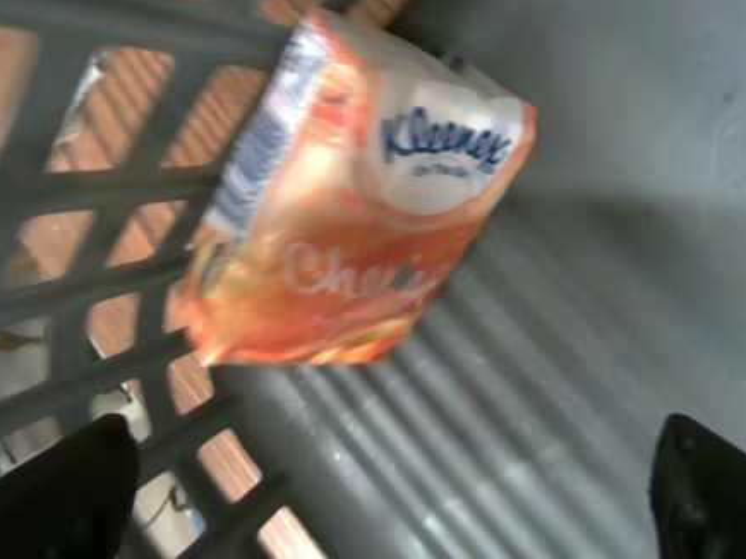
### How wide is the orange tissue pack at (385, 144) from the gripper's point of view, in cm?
5.3 cm

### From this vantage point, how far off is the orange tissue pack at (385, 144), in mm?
98 mm

